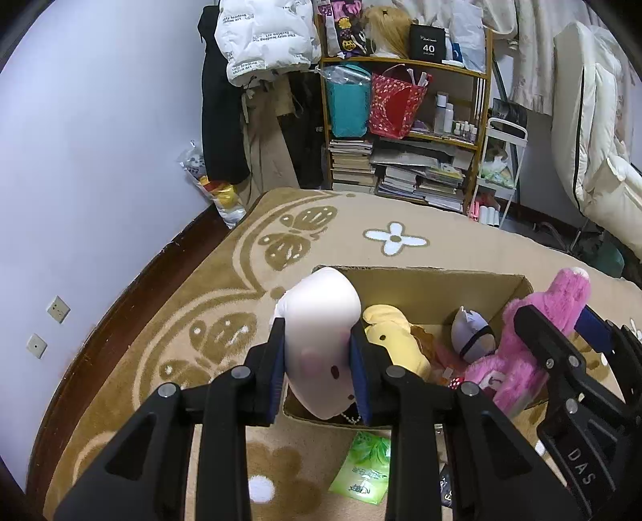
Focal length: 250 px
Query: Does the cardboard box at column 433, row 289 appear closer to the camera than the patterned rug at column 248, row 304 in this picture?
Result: yes
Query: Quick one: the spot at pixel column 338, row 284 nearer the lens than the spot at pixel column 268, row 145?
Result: yes
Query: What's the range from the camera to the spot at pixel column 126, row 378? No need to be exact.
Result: approximately 27 cm
